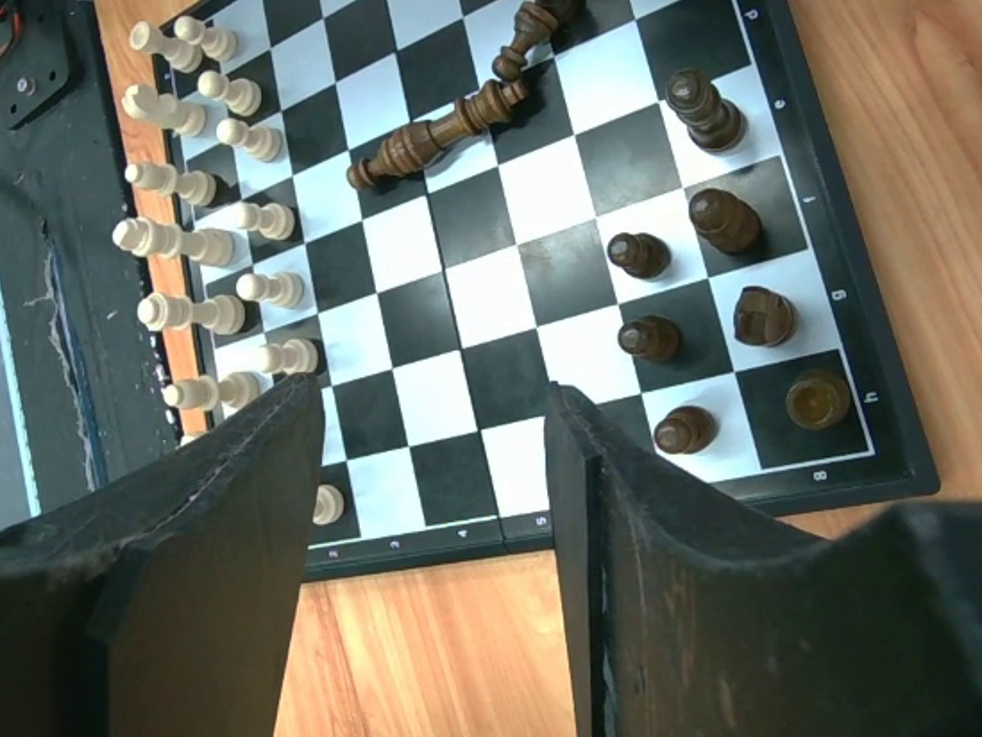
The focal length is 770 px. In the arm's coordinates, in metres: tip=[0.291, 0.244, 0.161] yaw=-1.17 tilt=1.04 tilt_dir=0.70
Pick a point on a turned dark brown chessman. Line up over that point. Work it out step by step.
Turned dark brown chessman: pixel (419, 142)
Going straight down, the gripper lands at: (615, 384)
Offset right in the picture ~ -0.070 m
Offset up in the picture ~ 0.091 m
Picture right, in the arm's axes = (cos(yaw), sin(yaw)) = (cos(-1.17), sin(-1.17)) = (0.390, -0.921)
Picture up, in the arm's axes = (-sin(yaw), cos(yaw)) = (0.921, 0.390)
Move = offset right * picture right + offset up * picture up = -0.070 * (0.390, -0.921) + 0.091 * (0.921, 0.390) = (0.057, 0.100) m
Target = tip + move = (0.291, 0.244) + (0.057, 0.100) = (0.348, 0.344) m
Length of the move = sqrt(0.057**2 + 0.100**2) = 0.115 m
Lined up to begin with (within 0.02 m)? 0.115 >= 0.02, so no
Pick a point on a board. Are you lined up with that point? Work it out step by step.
Board: pixel (465, 306)
Going straight down, the gripper lands at: (615, 384)
Offset right in the picture ~ -0.058 m
Offset up in the picture ~ 0.029 m
Picture right, in the arm's axes = (cos(yaw), sin(yaw)) = (cos(-1.17), sin(-1.17)) = (0.390, -0.921)
Picture up, in the arm's axes = (-sin(yaw), cos(yaw)) = (0.921, 0.390)
Move = offset right * picture right + offset up * picture up = -0.058 * (0.390, -0.921) + 0.029 * (0.921, 0.390) = (0.004, 0.065) m
Target = tip + move = (0.291, 0.244) + (0.004, 0.065) = (0.295, 0.309) m
Length of the move = sqrt(0.004**2 + 0.065**2) = 0.065 m
Lined up (within 0.02 m)? 0.065 >= 0.02, so no
